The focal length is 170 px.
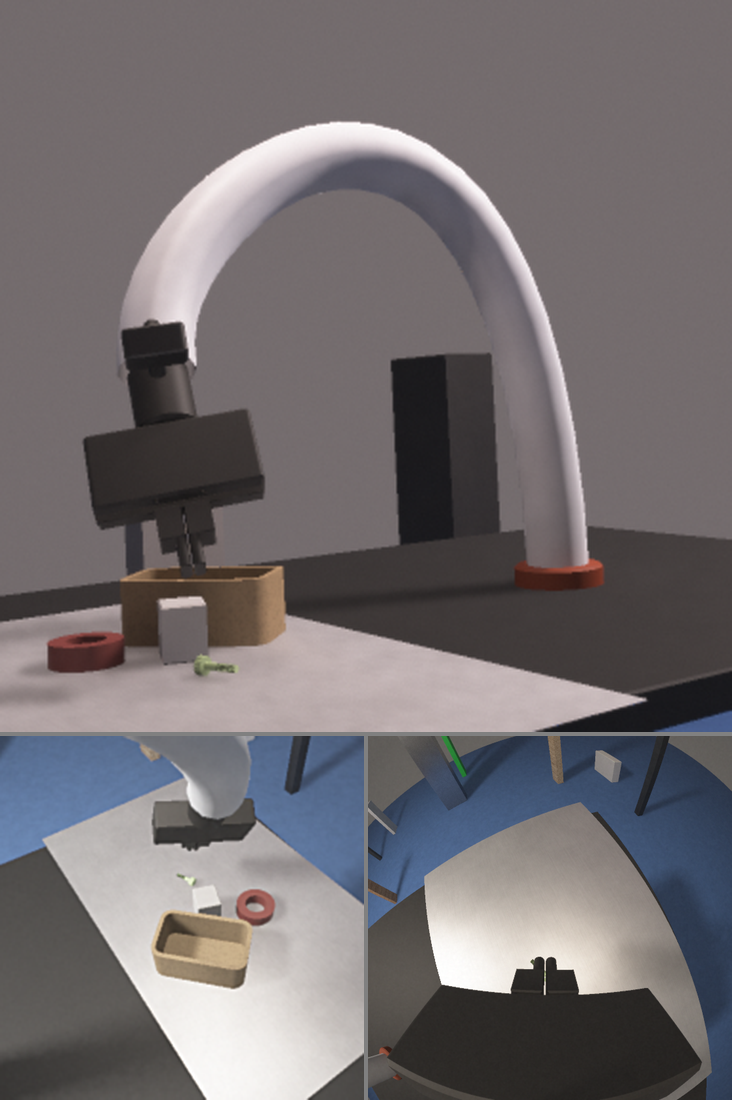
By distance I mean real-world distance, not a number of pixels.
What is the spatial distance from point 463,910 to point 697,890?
4.781ft

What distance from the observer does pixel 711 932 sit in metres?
0.87

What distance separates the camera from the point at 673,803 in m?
1.22

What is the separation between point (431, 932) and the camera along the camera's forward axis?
9.91 inches

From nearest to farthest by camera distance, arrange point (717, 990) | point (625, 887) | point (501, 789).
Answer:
point (625, 887) < point (717, 990) < point (501, 789)

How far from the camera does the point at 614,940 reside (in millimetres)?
219

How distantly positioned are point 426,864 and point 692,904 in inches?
88.87

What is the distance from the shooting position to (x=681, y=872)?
1014mm

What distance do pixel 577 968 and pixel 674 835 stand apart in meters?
1.59

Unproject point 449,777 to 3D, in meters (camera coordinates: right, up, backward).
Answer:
(-1.026, 1.431, -1.121)

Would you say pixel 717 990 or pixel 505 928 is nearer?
pixel 505 928

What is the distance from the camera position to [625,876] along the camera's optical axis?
0.24m

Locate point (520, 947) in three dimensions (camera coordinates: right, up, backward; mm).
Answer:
(-40, -40, -230)

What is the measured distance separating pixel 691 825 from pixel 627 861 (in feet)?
5.77

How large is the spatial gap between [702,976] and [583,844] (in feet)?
4.07

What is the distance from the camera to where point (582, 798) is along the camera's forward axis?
1.29m

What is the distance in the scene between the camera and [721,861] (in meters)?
1.00

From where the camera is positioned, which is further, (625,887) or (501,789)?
(501,789)

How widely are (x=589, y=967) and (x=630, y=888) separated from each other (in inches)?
5.13

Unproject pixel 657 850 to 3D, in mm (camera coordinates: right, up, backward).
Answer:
(827, 516, -1079)

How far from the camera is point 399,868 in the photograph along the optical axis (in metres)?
1.36

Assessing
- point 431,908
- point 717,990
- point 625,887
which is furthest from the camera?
point 717,990
